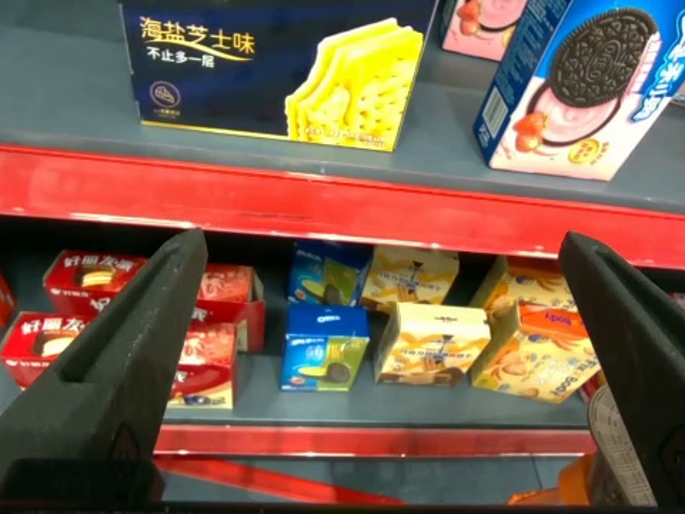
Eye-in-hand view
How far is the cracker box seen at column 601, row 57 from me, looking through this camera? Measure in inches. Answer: Maybe 9.7 inches.
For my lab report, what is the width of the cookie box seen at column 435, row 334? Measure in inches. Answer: Around 4.8 inches across.
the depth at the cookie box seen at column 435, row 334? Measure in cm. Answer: Roughly 52.0 centimeters from the viewpoint.
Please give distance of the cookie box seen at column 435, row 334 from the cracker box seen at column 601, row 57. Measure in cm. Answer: roughly 33.8 centimeters
